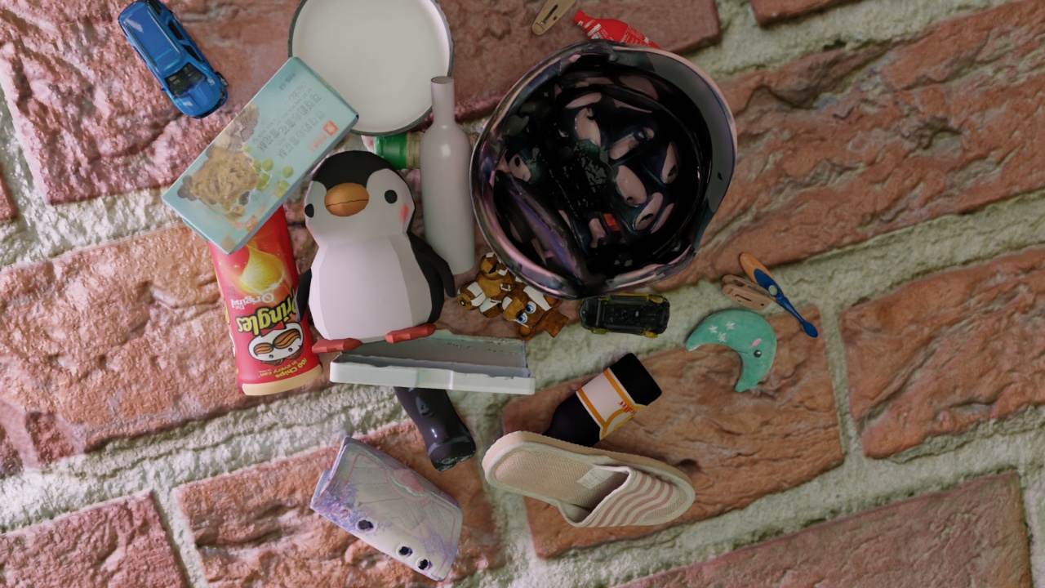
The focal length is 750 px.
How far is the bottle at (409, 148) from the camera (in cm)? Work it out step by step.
Edges: (373, 151), (477, 138)
Actual size ~ 10.8 cm
Size in the image = sqrt((477 - 373)**2 + (151 - 138)**2) = 105 px
Distance = focal length * actual size / size in the image = 750 * 10.8 / 105 = 77.1 cm
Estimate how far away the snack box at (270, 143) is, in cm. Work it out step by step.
Edges: (329, 86), (194, 231)
Actual size ~ 17.8 cm
Size in the image = sqrt((329 - 194)**2 + (231 - 86)**2) = 198 px
Distance = focal length * actual size / size in the image = 750 * 17.8 / 198 = 67.4 cm
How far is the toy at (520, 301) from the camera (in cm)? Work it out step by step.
Edges: (479, 262), (567, 323)
Actual size ~ 11.4 cm
Size in the image = sqrt((567 - 479)**2 + (323 - 262)**2) = 107 px
Distance = focal length * actual size / size in the image = 750 * 11.4 / 107 = 79.9 cm
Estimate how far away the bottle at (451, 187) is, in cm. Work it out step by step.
Edges: (443, 75), (451, 271)
Actual size ~ 19.2 cm
Size in the image = sqrt((451 - 443)**2 + (271 - 75)**2) = 196 px
Distance = focal length * actual size / size in the image = 750 * 19.2 / 196 = 73.5 cm
